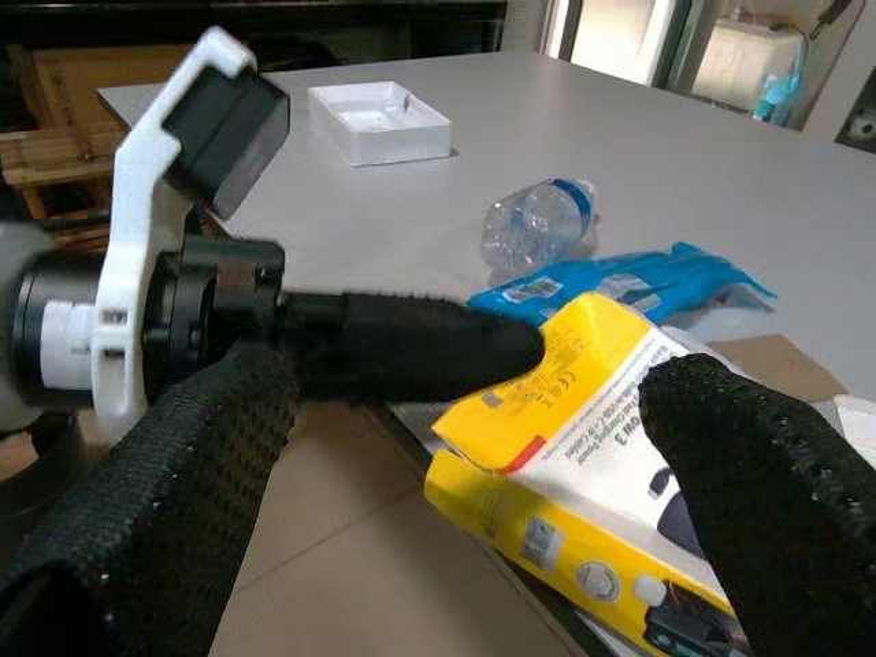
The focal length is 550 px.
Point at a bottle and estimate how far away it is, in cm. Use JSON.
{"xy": [537, 226], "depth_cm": 33.8}
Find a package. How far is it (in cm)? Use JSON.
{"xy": [561, 482], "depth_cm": 20.6}
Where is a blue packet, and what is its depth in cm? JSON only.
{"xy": [661, 284], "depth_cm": 32.0}
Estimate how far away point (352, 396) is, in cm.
14.0
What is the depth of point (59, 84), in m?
1.127
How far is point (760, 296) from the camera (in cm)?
36.1
